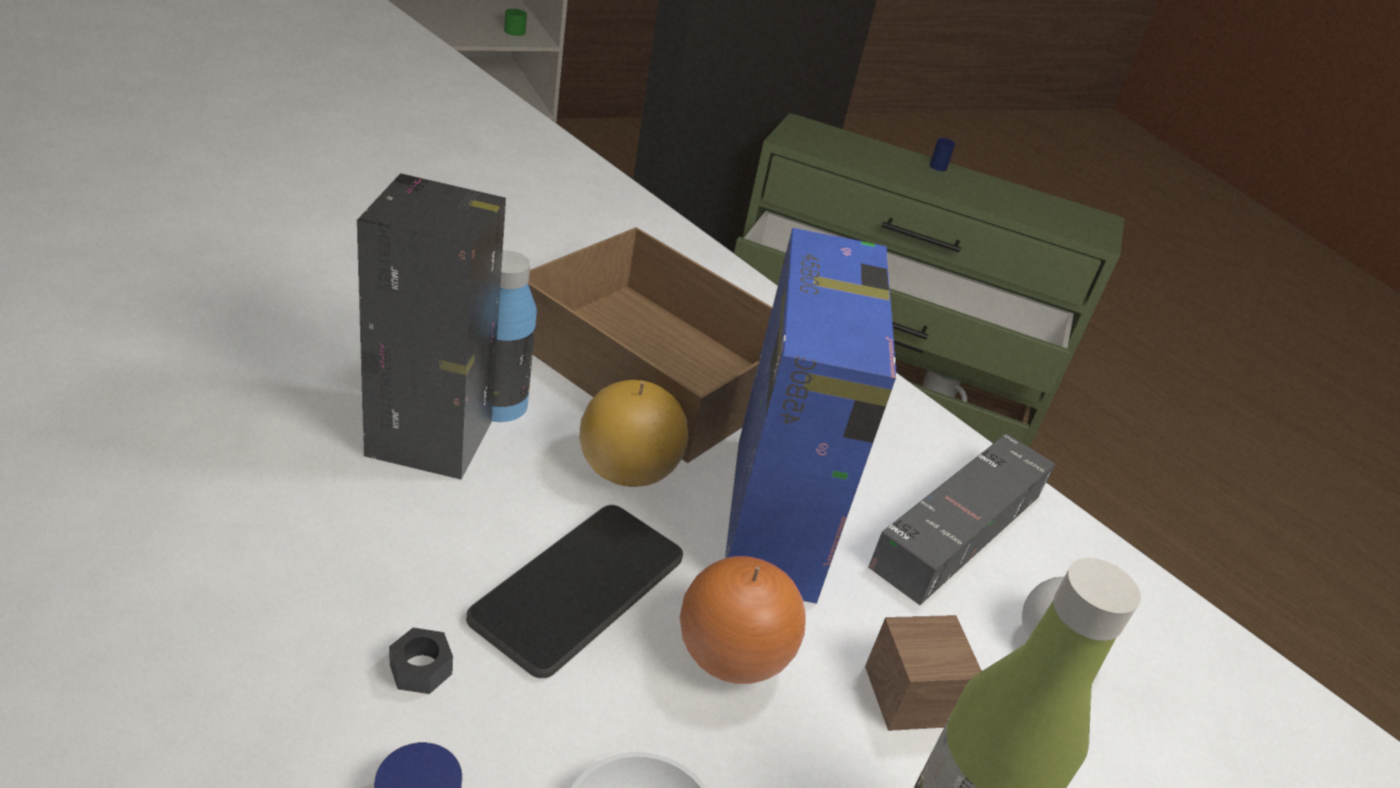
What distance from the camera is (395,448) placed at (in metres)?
0.743

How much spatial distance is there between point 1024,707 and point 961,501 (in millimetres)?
313

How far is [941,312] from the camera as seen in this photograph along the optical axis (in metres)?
1.855

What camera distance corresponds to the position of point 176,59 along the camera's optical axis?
120.6 cm

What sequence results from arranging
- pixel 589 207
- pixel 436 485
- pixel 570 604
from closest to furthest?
pixel 570 604
pixel 436 485
pixel 589 207

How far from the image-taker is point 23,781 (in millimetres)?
531

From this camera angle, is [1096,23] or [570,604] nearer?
[570,604]

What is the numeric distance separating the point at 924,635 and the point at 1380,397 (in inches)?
105.23

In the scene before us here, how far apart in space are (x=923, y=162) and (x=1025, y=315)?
346 millimetres

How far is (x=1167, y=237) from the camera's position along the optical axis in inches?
130.85

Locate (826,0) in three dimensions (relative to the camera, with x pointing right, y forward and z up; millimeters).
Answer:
(248, 2089, 773)

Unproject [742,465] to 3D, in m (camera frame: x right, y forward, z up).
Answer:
(0.030, 0.741, -0.050)

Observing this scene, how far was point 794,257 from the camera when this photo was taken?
68.7 centimetres

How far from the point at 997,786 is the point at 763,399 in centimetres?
27.6

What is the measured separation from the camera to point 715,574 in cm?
63.2

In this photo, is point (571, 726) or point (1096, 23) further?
point (1096, 23)

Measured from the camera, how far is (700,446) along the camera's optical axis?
808mm
